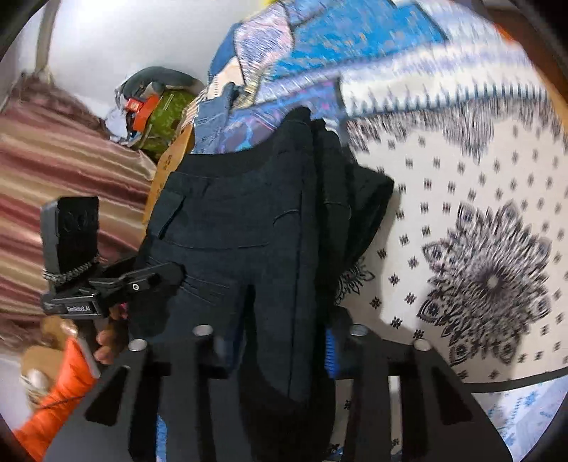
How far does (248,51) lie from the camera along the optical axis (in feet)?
1.309

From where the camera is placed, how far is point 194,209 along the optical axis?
17.0 cm

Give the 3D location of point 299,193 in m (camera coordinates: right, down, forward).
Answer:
(0.010, -0.022, 0.105)

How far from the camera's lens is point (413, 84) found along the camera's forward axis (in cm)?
12.9

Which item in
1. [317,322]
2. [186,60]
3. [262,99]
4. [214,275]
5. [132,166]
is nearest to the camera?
[317,322]

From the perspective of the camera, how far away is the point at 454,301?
0.093 metres

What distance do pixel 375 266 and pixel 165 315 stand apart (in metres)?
0.162

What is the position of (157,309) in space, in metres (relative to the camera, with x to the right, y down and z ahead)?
(-0.102, 0.060, 0.157)

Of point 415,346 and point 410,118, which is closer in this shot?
point 415,346

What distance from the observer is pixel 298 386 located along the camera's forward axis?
0.074 m

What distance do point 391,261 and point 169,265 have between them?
15.8 cm

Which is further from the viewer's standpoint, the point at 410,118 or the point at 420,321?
the point at 410,118

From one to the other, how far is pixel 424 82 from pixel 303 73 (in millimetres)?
155

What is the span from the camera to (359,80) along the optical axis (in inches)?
6.14

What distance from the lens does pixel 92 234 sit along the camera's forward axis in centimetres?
18.4

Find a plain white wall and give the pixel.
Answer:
(107, 43)

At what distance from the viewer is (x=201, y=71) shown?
1.214m

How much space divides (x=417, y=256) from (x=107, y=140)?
210.4 cm

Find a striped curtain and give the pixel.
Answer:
(60, 171)
